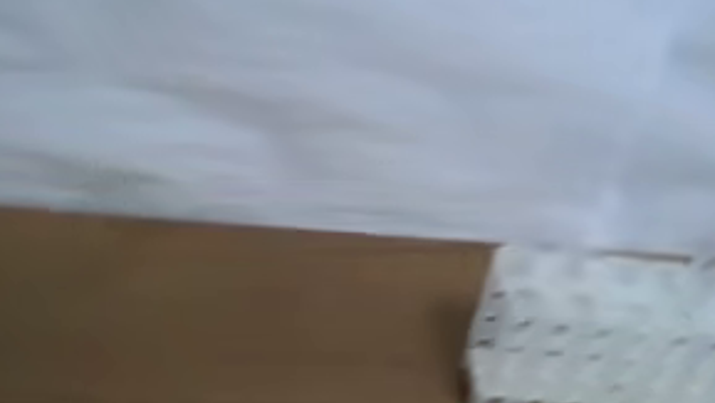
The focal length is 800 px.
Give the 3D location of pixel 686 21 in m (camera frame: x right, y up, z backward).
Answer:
(0.216, 0.119, -0.529)

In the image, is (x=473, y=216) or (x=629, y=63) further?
(x=473, y=216)

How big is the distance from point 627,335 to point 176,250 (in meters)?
0.304

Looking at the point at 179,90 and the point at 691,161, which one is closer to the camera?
the point at 179,90

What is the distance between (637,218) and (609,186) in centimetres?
4.2

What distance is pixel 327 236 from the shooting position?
60.5 cm

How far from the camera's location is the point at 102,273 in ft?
1.751

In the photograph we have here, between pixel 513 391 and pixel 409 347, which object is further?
pixel 409 347

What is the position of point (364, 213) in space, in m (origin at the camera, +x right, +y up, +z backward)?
(0.005, -0.009, -0.598)

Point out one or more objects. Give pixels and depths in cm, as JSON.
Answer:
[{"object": "rack", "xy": [642, 344], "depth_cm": 43.4}]

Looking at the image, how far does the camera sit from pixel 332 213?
59.7cm

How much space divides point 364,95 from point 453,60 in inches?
2.50

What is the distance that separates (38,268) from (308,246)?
7.32 inches

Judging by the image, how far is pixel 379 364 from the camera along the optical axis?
19.58 inches

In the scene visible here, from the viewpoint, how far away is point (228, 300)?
1.729ft

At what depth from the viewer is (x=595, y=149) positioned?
0.580 meters

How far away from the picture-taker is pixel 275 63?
1.726 ft

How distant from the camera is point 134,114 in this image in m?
0.541
